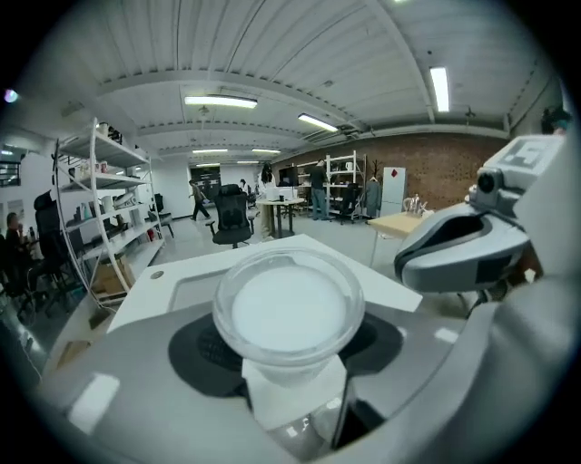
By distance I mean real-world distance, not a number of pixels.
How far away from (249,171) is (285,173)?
1925 mm

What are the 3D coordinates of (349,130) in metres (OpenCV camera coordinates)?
(1.273, -2.184, 2.409)

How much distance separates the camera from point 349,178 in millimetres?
2999

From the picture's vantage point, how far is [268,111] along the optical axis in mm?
1899

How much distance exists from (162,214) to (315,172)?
462.1 cm

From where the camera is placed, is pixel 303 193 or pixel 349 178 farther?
pixel 303 193

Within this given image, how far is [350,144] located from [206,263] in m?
3.671

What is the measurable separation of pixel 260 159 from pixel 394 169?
428.3cm

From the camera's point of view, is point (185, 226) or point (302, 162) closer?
point (185, 226)

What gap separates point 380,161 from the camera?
2.386 metres

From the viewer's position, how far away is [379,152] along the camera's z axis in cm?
234.0

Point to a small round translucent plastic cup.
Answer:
(289,306)

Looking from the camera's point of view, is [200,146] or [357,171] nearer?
[357,171]

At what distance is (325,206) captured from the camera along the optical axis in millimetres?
2908

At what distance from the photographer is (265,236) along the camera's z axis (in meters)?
2.133

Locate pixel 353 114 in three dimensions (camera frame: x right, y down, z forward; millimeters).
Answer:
(1142, -2128, 1906)

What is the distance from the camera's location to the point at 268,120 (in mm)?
2301

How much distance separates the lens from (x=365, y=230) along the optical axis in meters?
2.244
